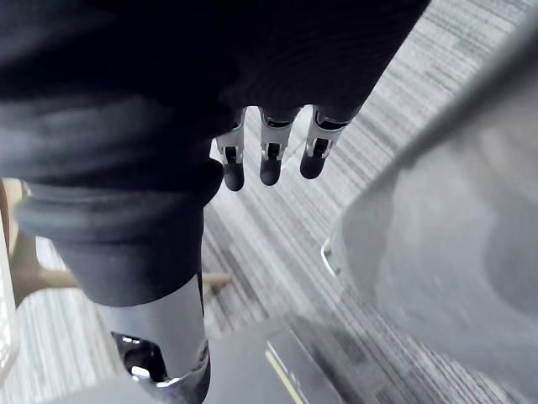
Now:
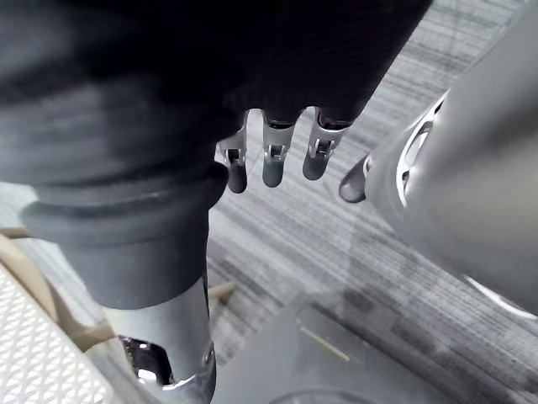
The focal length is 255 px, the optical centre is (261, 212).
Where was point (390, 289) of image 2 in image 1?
[390, 350]
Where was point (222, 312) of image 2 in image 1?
[210, 301]
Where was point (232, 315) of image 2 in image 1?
[218, 307]
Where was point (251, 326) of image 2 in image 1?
[232, 325]
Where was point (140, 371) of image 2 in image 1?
on the gripper
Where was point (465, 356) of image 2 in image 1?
out of view
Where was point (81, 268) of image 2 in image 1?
on the gripper
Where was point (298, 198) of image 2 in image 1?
[321, 210]
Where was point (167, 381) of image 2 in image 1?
on the gripper
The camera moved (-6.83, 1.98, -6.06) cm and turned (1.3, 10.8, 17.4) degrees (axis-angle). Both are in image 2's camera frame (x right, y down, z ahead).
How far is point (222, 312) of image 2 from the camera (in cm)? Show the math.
Match in image 1: (210, 301)
Lens distortion: small
Corrected for the turn = (210, 301) rotated by (-1.3, -10.8, -17.4) degrees = (190, 331)
Disparity in x = 190 - 222 = -32 px
Pixels from centre = 190 - 261 = -71 px
Depth = (focal length * move right - pixels from centre * move ahead) / disparity = (255 * (-6.83) - (-71) * (-6.06)) / (-32) = (-1741.65 - 430.26) / (-32) = -2171.91 / (-32) = 67.9 cm
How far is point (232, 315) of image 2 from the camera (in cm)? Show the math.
Match in image 1: (218, 307)
Lens distortion: small
Corrected for the turn = (218, 307) rotated by (-1.3, -10.8, -17.4) degrees = (200, 334)
Disparity in x = 200 - 232 = -32 px
Pixels from centre = 200 - 261 = -61 px
Depth = (focal length * move right - pixels from centre * move ahead) / disparity = (255 * (-6.83) - (-61) * (-6.06)) / (-32) = (-1741.65 - 369.66) / (-32) = -2111.31 / (-32) = 66.0 cm
